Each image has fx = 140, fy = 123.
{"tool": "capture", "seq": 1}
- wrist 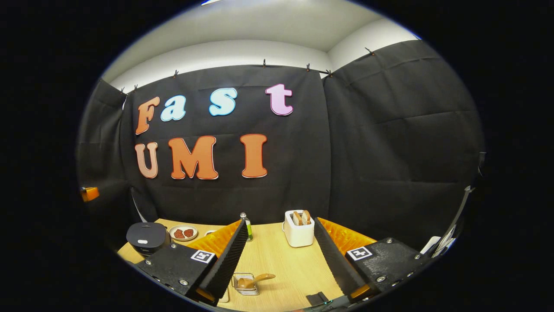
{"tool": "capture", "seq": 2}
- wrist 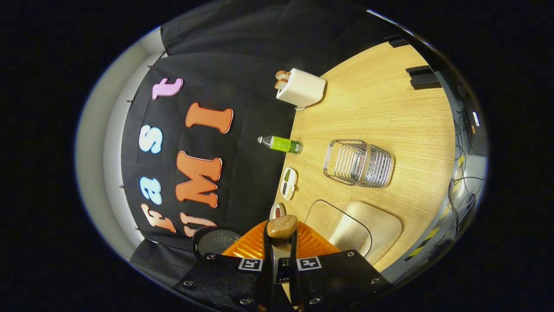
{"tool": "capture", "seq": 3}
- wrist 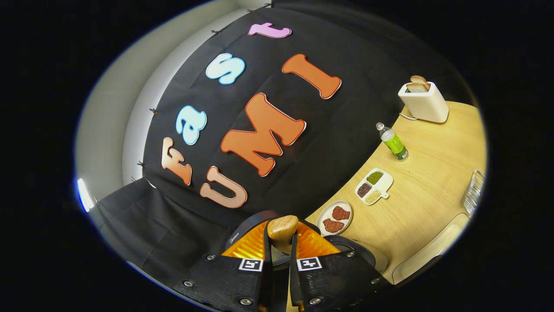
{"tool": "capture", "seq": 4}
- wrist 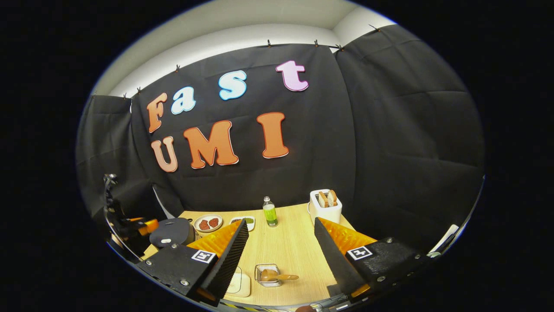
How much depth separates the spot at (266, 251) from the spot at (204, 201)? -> ~43.5 centimetres
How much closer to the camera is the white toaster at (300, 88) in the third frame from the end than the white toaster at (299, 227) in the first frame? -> 9.5 centimetres
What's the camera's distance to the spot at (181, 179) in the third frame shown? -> ~78.7 centimetres
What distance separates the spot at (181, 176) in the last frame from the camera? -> ~86.4 centimetres
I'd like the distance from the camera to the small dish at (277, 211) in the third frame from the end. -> ~73.7 centimetres
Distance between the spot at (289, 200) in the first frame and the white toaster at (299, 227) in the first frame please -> ~39.8 centimetres
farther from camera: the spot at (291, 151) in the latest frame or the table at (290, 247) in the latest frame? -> the spot at (291, 151) in the latest frame
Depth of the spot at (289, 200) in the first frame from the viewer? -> ~92.9 centimetres
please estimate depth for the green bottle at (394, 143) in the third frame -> ~37.1 centimetres
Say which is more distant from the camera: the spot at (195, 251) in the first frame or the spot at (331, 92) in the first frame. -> the spot at (331, 92) in the first frame
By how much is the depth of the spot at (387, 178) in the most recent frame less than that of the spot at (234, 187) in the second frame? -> 23.8 centimetres
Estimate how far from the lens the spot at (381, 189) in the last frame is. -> ~62.7 centimetres
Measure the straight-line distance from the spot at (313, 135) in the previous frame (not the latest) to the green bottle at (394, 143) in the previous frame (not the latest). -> ~37.8 centimetres
